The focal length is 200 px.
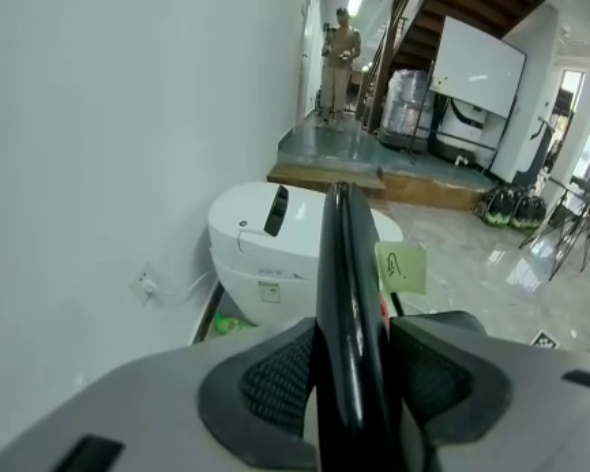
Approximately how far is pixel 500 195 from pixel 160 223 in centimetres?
265.9

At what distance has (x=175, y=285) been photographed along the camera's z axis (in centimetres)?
66.8

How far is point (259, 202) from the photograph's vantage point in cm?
67.5

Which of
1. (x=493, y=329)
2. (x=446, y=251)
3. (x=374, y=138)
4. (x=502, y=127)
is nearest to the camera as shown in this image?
(x=493, y=329)

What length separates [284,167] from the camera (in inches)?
73.70

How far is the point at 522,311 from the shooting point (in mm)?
799

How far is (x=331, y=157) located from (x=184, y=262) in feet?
5.49

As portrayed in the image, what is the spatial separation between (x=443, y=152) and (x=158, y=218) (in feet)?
10.43

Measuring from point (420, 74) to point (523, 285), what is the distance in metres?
2.69

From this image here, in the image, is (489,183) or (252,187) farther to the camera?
(489,183)

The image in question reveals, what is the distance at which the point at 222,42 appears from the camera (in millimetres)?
636

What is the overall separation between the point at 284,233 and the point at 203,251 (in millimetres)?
421

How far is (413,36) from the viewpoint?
5.942 ft

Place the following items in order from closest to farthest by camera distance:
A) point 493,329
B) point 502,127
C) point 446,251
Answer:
point 493,329 → point 446,251 → point 502,127

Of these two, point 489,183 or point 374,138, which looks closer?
point 489,183

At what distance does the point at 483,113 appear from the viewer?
1.79 meters

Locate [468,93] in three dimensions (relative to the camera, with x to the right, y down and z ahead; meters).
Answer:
(1.902, -1.662, 1.477)

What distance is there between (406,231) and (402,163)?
996mm

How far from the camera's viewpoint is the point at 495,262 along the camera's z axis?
3.828 feet

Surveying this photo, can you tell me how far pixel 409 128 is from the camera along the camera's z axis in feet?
7.37

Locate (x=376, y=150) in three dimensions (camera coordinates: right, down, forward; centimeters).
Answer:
(99.9, -108.6, 230.7)

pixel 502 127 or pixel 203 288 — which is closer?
pixel 203 288

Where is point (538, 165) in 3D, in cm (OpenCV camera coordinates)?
(351.1, -99.6, 155.8)
